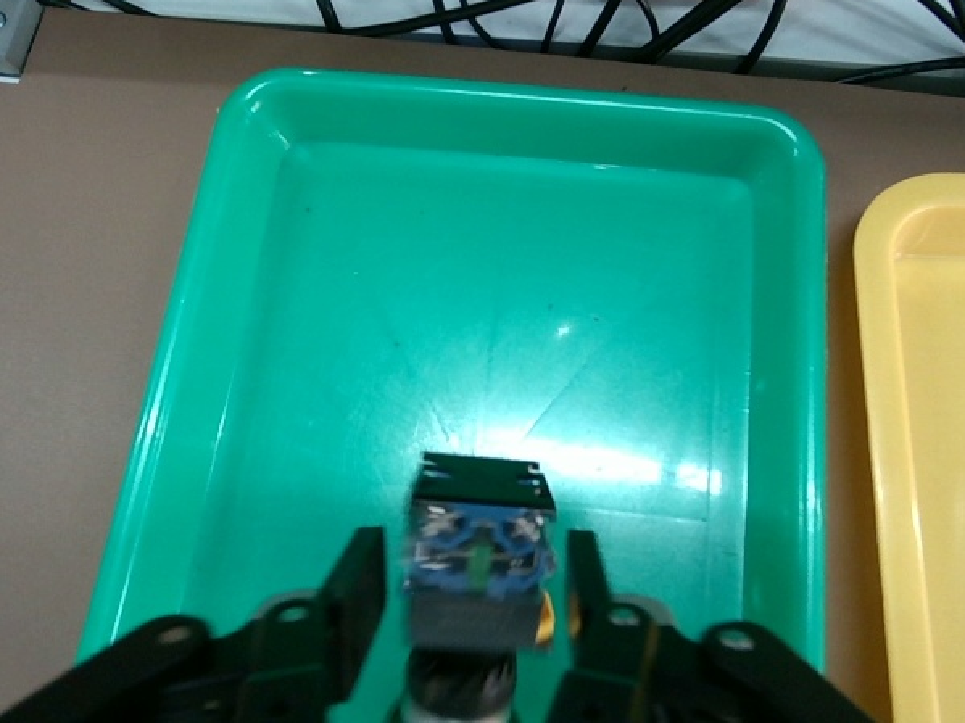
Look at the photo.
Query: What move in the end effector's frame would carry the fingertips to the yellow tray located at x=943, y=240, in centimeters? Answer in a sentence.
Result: The TCP reaches the yellow tray located at x=943, y=240 after a tool-frame translation of 18.5 cm right, 8.9 cm up and 9.8 cm forward.
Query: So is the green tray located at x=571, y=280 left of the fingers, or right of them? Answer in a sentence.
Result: Measured against the claw, the green tray located at x=571, y=280 lies right.
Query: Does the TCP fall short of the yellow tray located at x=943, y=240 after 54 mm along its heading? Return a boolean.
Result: True
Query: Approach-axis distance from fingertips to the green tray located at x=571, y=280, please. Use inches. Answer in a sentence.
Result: Moving straight along its axis, the tool tip reaches the level of the green tray located at x=571, y=280 after 4.4 in.
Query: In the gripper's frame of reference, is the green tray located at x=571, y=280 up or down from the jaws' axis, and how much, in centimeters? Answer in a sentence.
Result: The TCP, moving up or down in gripper coordinates to center on the green tray located at x=571, y=280, needs to go 7.2 cm up.
